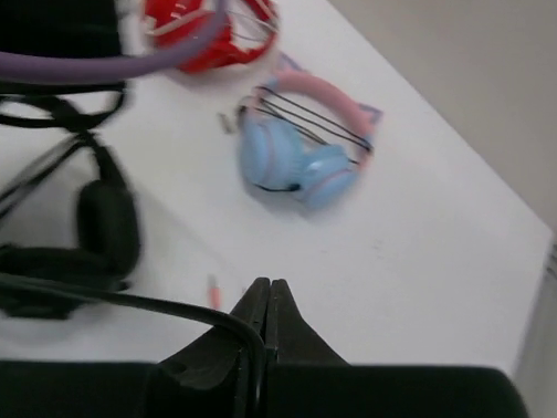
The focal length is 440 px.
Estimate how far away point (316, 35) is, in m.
0.658
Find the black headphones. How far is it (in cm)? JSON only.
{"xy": [106, 257], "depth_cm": 36.0}
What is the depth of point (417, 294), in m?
0.607
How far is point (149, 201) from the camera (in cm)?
47.6
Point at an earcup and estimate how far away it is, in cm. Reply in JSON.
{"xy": [106, 213], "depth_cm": 36.6}
